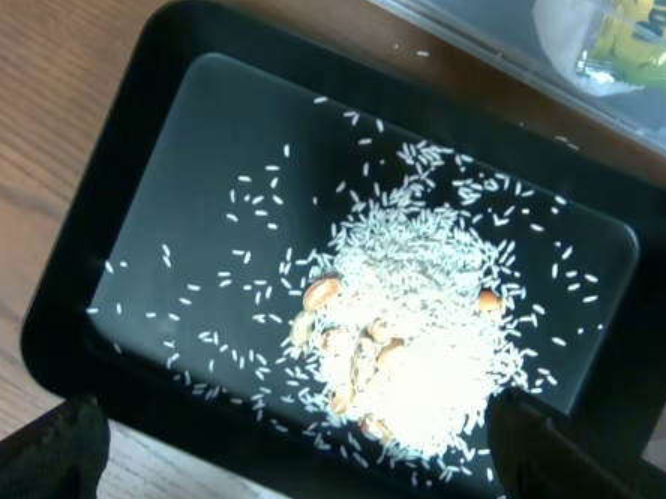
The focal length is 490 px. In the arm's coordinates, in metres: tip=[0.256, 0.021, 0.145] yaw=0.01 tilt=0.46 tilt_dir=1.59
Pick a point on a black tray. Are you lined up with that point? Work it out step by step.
Black tray: at (108, 200)
Spot straight below the gripper: (290, 312)
Gap right in the image ≈ -0.089 m
Gap up in the image ≈ 0.056 m
Image right, in the arm's axes = (cos(yaw), sin(yaw)) = (cos(0.01), sin(0.01)) = (1.000, 0.010)
Image up, in the arm's axes = (-sin(yaw), cos(yaw)) = (-0.010, 1.000)
Move = gap right × image right + gap up × image up = -0.089 × (1.000, 0.010) + 0.056 × (-0.010, 1.000) = (-0.090, 0.055) m
Target = tip + move = (0.256, 0.021) + (-0.090, 0.055) = (0.166, 0.076) m
Distance to move = √((-0.090)² + 0.055²) = 0.105 m
Lined up (within 0.02 m)? 0.105 ≥ 0.02, so no
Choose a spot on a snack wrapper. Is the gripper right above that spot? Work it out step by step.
Snack wrapper: at (648, 11)
Spot straight below the gripper: (290, 312)
Gap right in the image ≈ 0.149 m
Gap up in the image ≈ 0.135 m
Image right, in the arm's axes = (cos(yaw), sin(yaw)) = (cos(0.01), sin(0.01)) = (1.000, 0.010)
Image up, in the arm's axes = (-sin(yaw), cos(yaw)) = (-0.010, 1.000)
Move = gap right × image right + gap up × image up = 0.149 × (1.000, 0.010) + 0.135 × (-0.010, 1.000) = (0.148, 0.136) m
Target = tip + move = (0.256, 0.021) + (0.148, 0.136) = (0.404, 0.157) m
Distance to move = √(0.148² + 0.136²) = 0.201 m
Lined up (within 0.02 m)? 0.201 ≥ 0.02, so no
